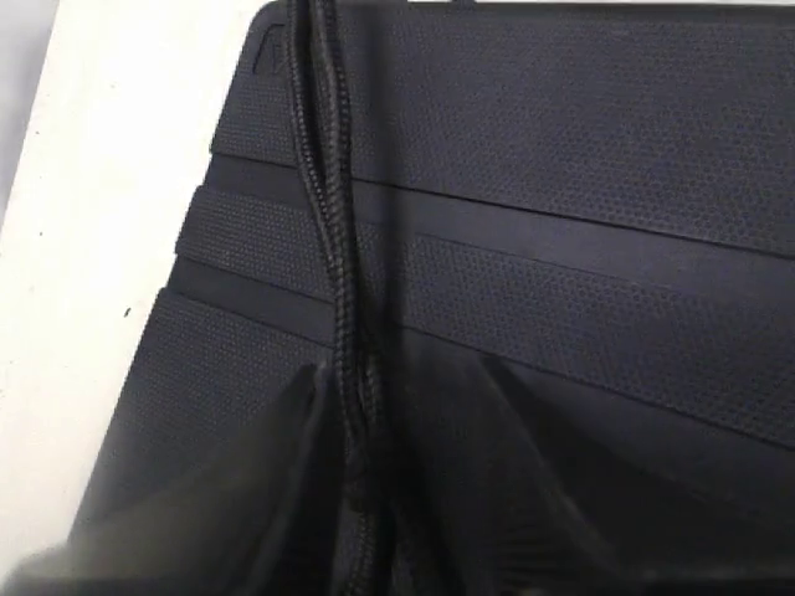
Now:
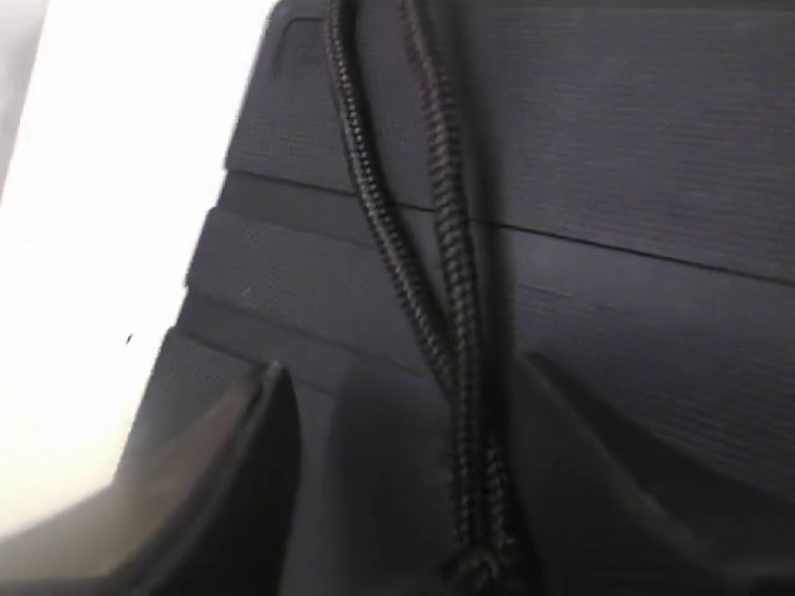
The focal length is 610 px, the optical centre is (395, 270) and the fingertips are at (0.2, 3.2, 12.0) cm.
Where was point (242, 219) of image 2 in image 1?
[225, 194]
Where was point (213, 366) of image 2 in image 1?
[197, 316]
